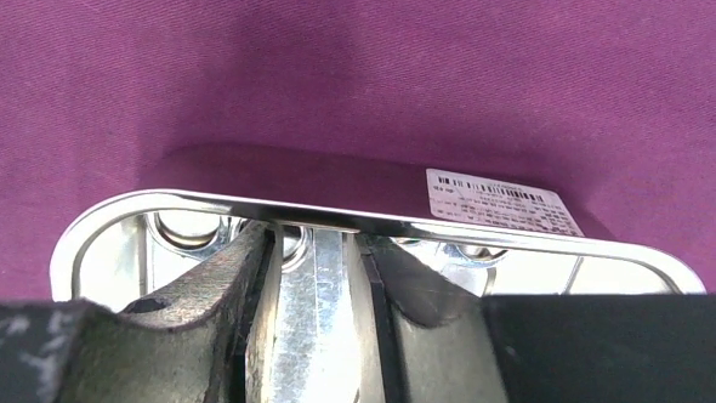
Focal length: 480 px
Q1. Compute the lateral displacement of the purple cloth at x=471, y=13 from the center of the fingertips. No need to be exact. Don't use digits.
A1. Four centimetres right.

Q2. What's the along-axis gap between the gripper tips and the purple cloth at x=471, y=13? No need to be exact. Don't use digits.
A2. Three centimetres.

